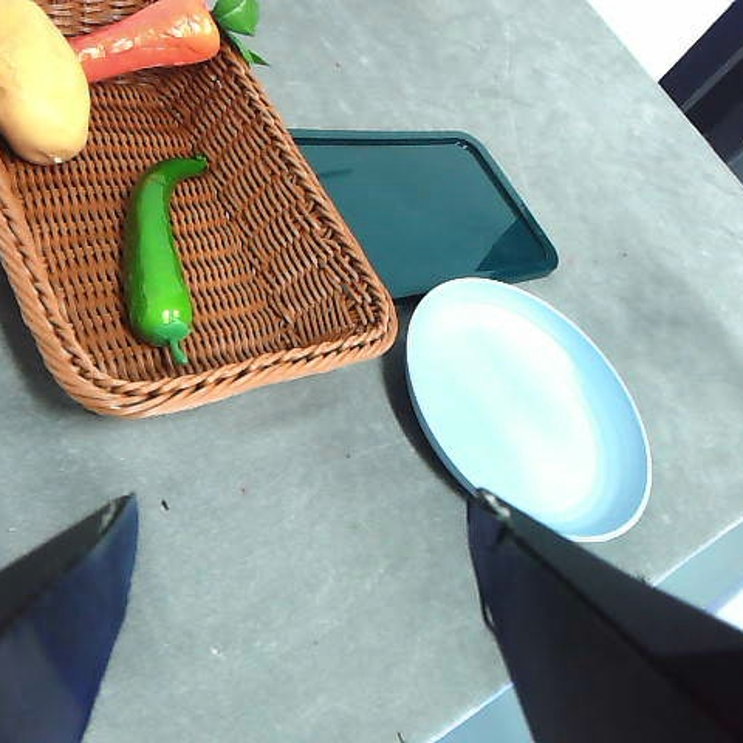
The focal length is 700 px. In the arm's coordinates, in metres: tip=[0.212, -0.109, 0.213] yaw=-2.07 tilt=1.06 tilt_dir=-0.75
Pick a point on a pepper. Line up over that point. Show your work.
Pepper: at (154, 259)
Spot straight below the gripper: (101, 726)
Offset right in the picture ≈ -0.019 m (as if seen from straight overhead; perspective puts the point's pixel right of the landing spot)
Offset up in the picture ≈ 0.206 m
Picture right, in the arm's axes = (cos(yaw), sin(yaw)) = (cos(-2.07), sin(-2.07)) = (-0.479, -0.878)
Picture up, in the arm's axes = (-sin(yaw), cos(yaw)) = (0.878, -0.479)
Move = offset right * picture right + offset up * picture up = -0.019 * (-0.479, -0.878) + 0.206 * (0.878, -0.479) = (0.190, -0.082) m
New position = tip + move = (0.212, -0.109) + (0.190, -0.082) = (0.402, -0.191) m
Length of the move = sqrt(0.190^2 + (-0.082)^2) = 0.207 m
Lined up before the move (within 0.02 m)? 0.207 >= 0.02, so no
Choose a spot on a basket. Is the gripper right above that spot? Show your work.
Basket: at (236, 375)
Spot straight below the gripper: (101, 726)
Offset right in the picture ≈ 0.023 m
Offset up in the picture ≈ 0.132 m
Picture right, in the arm's axes = (cos(yaw), sin(yaw)) = (cos(-2.07), sin(-2.07)) = (-0.479, -0.878)
Picture up, in the arm's axes = (-sin(yaw), cos(yaw)) = (0.878, -0.479)
Move = offset right * picture right + offset up * picture up = 0.023 * (-0.479, -0.878) + 0.132 * (0.878, -0.479) = (0.105, -0.083) m
New position = tip + move = (0.212, -0.109) + (0.105, -0.083) = (0.317, -0.192) m
Length of the move = sqrt(0.105^2 + (-0.083)^2) = 0.134 m
Lined up (within 0.02 m)? 0.134 >= 0.02, so no
